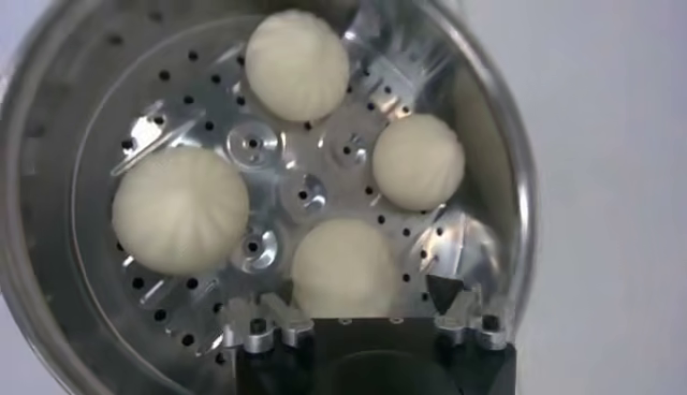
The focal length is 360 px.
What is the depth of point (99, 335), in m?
0.184
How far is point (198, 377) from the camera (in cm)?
21.1
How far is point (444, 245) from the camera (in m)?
0.285
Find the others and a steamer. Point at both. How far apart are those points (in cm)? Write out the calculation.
Others: at (180, 209), depth ≈ 18.3 cm
Steamer: at (43, 129), depth ≈ 16.9 cm
Gap across the image ≈ 7.1 cm
Depth gap = 18.3 − 16.9 = 1.4 cm
Straight-line distance = √(gap across the image² + depth gap²) = √(7.1² + 1.4²) = 7.2 cm
